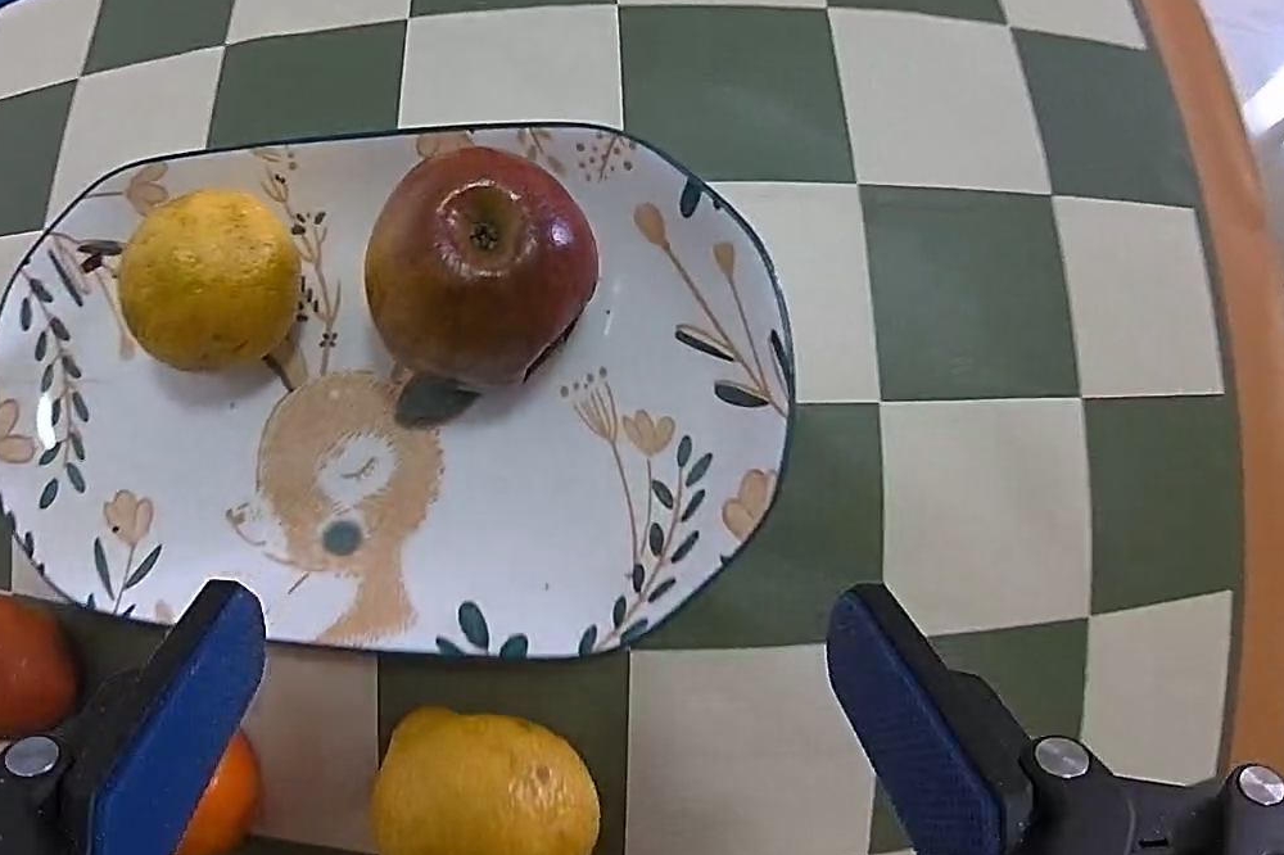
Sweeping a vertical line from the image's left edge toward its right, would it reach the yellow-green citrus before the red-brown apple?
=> yes
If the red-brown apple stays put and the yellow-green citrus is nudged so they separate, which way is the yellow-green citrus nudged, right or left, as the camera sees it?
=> left
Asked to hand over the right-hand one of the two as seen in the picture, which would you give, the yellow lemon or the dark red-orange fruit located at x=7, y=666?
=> the yellow lemon
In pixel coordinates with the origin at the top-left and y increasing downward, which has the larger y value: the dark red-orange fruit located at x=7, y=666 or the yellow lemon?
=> the yellow lemon
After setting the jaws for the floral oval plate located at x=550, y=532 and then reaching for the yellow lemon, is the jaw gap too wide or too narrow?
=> too wide
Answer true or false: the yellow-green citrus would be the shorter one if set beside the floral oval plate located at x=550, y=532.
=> true
